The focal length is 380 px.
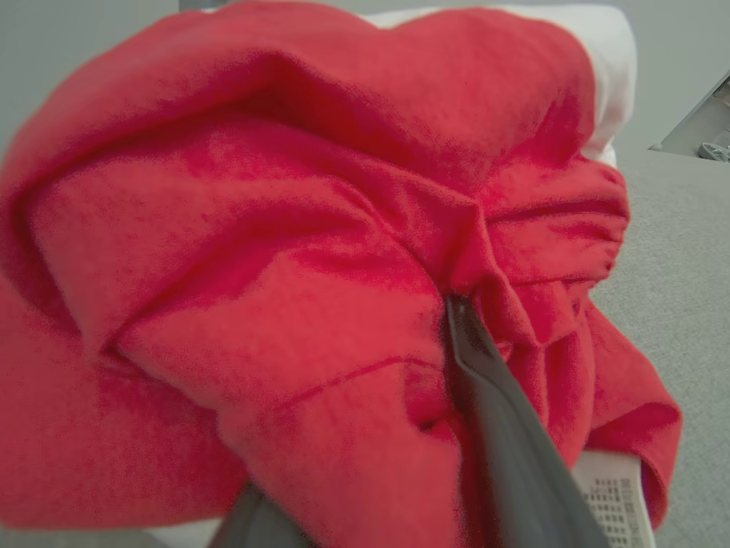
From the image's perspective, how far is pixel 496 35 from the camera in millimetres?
91

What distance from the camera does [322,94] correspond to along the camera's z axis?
0.075m

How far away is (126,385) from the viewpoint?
0.090m

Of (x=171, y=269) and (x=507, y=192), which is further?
(x=507, y=192)

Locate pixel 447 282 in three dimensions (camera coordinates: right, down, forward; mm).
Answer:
(21, 2, 94)

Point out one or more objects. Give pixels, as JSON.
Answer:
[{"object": "care tag", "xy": [612, 502]}]

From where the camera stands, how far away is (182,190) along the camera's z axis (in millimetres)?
70

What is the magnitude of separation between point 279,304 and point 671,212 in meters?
0.356

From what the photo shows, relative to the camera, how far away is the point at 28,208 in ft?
0.232

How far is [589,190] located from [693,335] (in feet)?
0.545

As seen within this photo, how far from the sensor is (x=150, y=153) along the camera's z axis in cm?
7.2

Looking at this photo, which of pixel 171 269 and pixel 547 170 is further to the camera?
pixel 547 170

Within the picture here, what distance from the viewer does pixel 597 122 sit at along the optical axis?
111 mm

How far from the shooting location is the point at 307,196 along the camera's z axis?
7.4 cm

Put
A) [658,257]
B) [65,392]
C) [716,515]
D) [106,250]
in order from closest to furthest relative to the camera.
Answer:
[106,250]
[65,392]
[716,515]
[658,257]

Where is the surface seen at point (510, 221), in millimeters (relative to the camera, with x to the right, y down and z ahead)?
(41, -15, 102)

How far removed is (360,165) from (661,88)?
916mm

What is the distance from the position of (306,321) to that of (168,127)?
4.5 cm
